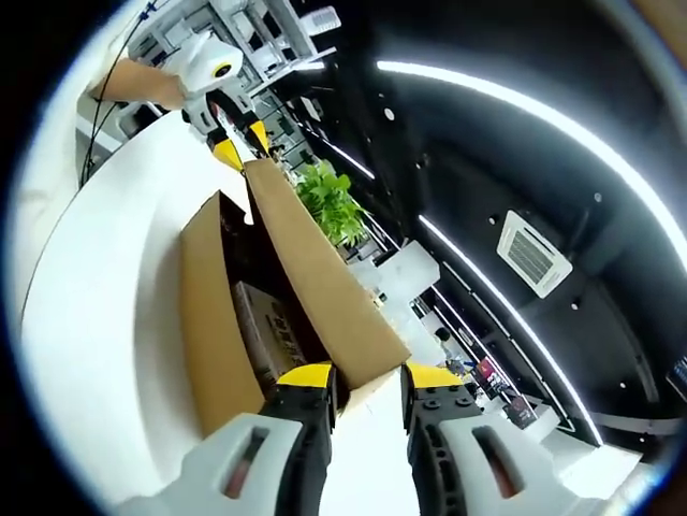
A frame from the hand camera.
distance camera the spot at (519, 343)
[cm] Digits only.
384.0
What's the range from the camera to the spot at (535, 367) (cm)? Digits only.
349.4
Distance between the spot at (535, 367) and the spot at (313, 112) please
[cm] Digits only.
780.3
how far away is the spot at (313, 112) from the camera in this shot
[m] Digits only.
4.502
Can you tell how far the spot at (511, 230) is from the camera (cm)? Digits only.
216.4
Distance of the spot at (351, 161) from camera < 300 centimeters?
Nope
